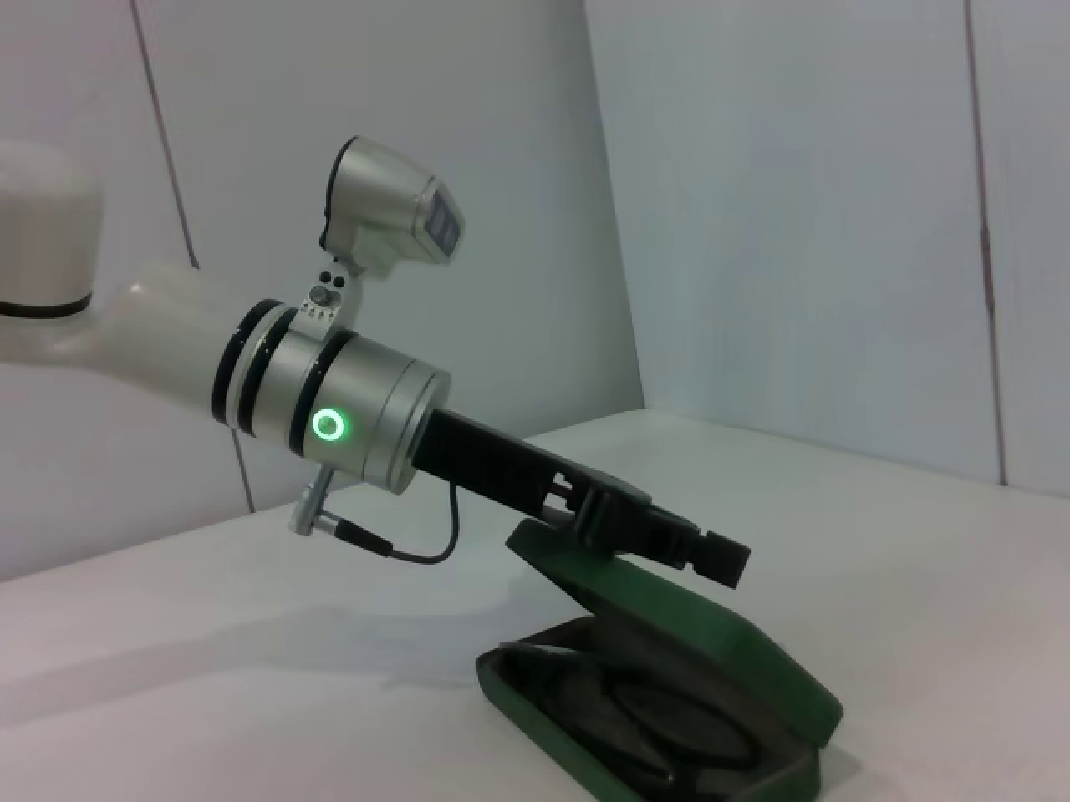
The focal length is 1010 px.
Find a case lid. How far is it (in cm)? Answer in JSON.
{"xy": [614, 585], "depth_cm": 42.0}
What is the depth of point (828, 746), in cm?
40.1
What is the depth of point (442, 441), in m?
0.422
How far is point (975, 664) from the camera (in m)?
0.442
